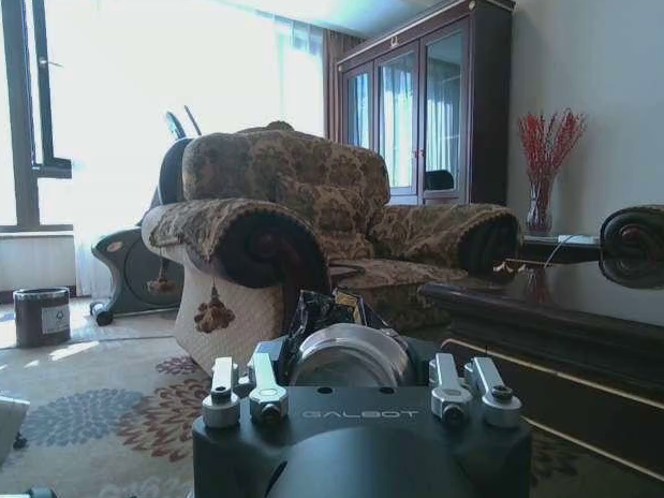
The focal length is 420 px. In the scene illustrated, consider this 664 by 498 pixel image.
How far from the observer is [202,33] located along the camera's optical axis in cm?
329.3

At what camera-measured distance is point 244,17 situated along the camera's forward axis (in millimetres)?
3464

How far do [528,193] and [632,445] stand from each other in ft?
8.48

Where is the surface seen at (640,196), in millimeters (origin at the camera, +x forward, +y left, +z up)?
(2305, -1693, 285)

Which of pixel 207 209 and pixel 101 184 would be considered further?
pixel 101 184

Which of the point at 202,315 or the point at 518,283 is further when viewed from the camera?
the point at 202,315

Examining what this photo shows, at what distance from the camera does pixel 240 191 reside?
155.4cm

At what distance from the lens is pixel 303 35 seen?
12.435 feet

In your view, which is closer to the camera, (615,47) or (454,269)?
(454,269)

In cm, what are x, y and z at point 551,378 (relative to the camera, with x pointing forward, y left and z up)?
(62.1, -32.6, -19.2)

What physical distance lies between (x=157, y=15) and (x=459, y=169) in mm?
2485

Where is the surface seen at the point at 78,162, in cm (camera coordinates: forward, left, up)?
(287.3, 176.0, 60.1)

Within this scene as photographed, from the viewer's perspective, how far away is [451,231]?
58.95 inches

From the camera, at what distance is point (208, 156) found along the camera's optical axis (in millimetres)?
1532

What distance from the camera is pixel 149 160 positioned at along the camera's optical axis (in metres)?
3.13

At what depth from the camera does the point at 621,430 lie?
0.55 meters

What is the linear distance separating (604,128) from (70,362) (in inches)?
118.83

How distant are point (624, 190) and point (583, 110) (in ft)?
1.81

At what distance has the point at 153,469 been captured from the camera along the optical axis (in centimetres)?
102.1

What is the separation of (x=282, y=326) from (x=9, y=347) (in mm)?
1626

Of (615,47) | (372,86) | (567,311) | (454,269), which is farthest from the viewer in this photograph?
(372,86)

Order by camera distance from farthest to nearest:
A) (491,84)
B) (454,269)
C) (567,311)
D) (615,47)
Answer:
(491,84), (615,47), (454,269), (567,311)

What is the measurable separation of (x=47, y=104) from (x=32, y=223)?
0.82 m
